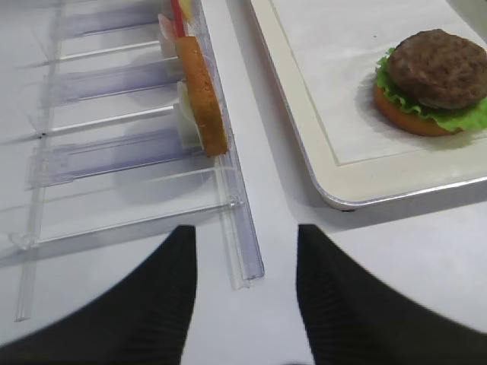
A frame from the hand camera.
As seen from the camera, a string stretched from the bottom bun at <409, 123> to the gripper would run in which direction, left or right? Left
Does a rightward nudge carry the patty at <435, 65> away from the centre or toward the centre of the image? Away from the centre
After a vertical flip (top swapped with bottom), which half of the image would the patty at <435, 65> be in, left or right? Right
